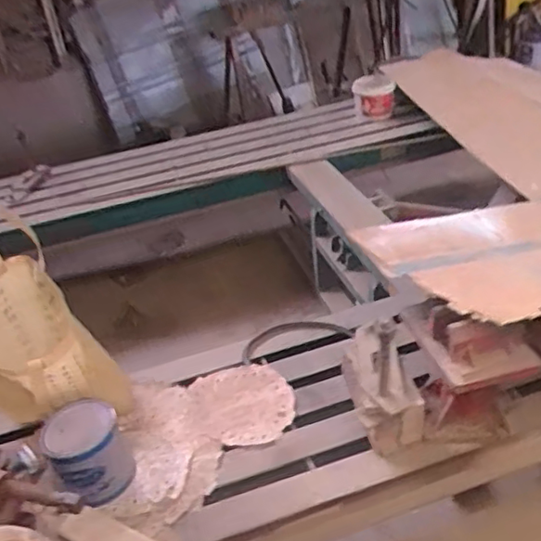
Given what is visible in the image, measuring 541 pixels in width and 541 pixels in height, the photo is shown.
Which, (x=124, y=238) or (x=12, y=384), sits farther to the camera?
(x=124, y=238)

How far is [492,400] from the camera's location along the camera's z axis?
128.3 cm

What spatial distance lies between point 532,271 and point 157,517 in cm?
93.4

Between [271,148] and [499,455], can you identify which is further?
[271,148]

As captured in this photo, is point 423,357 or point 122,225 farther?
point 122,225

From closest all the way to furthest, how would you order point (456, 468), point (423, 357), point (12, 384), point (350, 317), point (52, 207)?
1. point (12, 384)
2. point (456, 468)
3. point (423, 357)
4. point (350, 317)
5. point (52, 207)

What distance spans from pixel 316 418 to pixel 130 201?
1410 mm

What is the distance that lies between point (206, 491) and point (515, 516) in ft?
3.353

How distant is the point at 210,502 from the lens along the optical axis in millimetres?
1233

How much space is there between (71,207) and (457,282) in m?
1.805

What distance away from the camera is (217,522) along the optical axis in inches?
47.07

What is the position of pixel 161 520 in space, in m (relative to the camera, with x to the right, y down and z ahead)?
(-0.217, 0.494, 1.196)

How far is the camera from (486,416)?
4.182ft

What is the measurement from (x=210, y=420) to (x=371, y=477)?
0.394 m

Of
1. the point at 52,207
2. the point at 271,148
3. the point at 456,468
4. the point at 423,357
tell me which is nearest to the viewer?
the point at 456,468

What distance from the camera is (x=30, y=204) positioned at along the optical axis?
8.370 ft

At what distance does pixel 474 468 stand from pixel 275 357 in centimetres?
54.9

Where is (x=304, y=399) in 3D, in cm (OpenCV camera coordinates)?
(8.1, 30.6, 143.3)

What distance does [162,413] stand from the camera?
1.434 m

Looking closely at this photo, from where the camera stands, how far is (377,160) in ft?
9.469

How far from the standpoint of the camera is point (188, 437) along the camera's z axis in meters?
1.374

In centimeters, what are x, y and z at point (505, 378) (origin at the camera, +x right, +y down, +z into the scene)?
(44.0, 20.2, 113.3)

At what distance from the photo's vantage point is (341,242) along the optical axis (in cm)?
237.1
